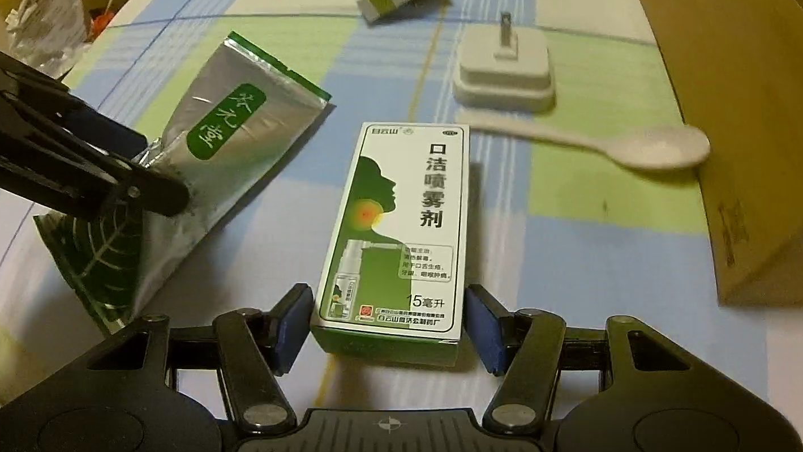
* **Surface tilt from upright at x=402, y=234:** 86 deg
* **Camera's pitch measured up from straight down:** 30 deg
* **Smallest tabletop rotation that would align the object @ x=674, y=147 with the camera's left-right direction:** 15 deg
